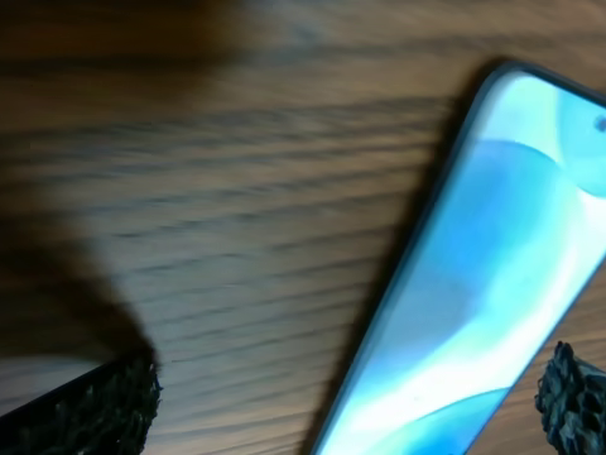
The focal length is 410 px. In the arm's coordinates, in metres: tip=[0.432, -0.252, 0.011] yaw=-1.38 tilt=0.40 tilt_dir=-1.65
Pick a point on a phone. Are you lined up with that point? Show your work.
Phone: at (562, 158)
Where the gripper would land: (323, 317)
Gap right in the image ≈ 0.060 m
Gap up in the image ≈ 0.041 m
Image right, in the arm's axes = (cos(yaw), sin(yaw)) = (cos(-1.38), sin(-1.38)) = (0.190, -0.982)
Image up, in the arm's axes = (-sin(yaw), cos(yaw)) = (0.982, 0.190)
Move = gap right * image right + gap up * image up = 0.060 * (0.190, -0.982) + 0.041 * (0.982, 0.190) = (0.052, -0.051) m
New position = tip + move = (0.432, -0.252) + (0.052, -0.051) = (0.484, -0.303) m
Distance to move = sqrt(0.052^2 + (-0.051)^2) = 0.073 m
Lined up (within 0.02 m)? 0.073 >= 0.02, so no
